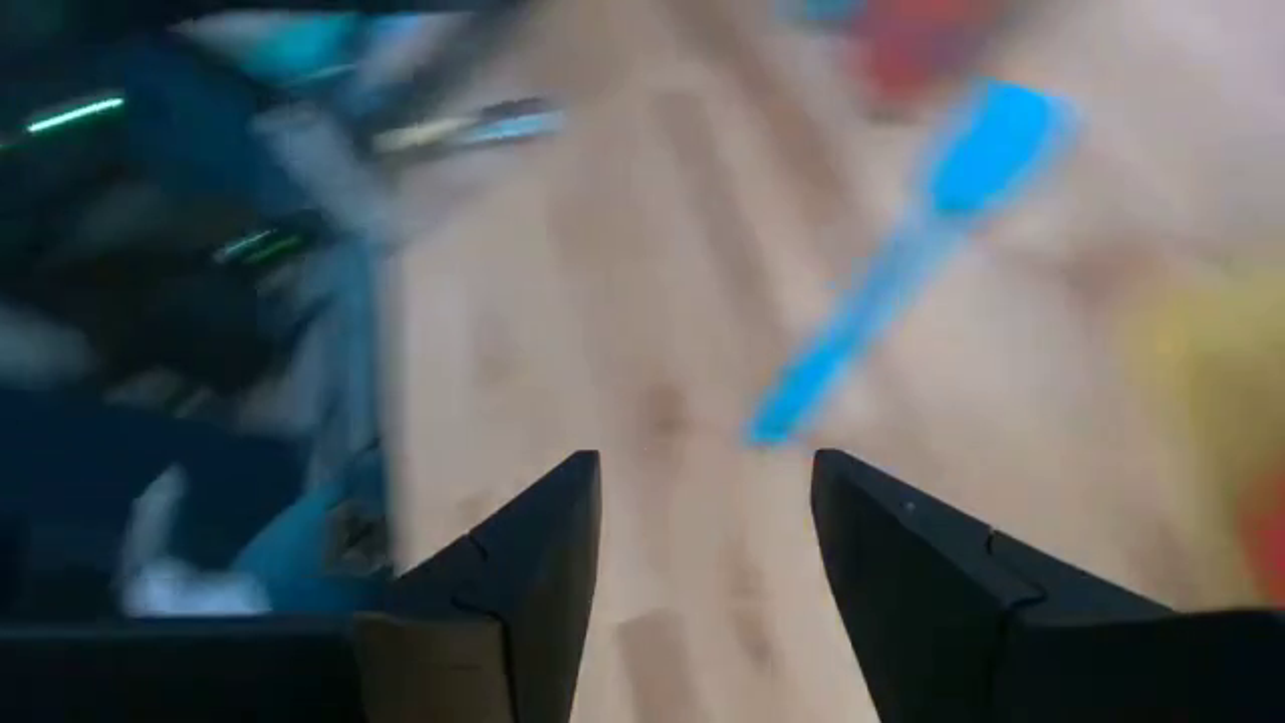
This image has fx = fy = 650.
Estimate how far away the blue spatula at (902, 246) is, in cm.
29.3
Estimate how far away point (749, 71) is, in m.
0.40
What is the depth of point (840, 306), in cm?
32.1
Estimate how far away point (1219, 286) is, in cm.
23.3
